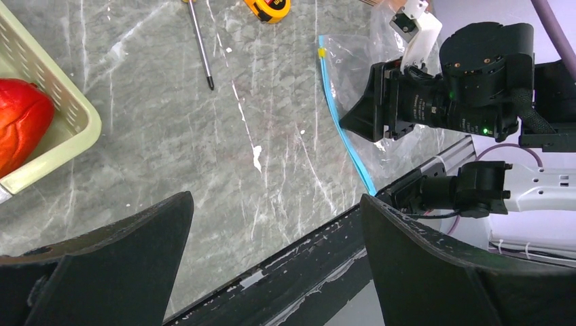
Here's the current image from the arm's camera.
### need to line the fingers up with the red fruit located at (x=26, y=106), which way, left or right?
Left

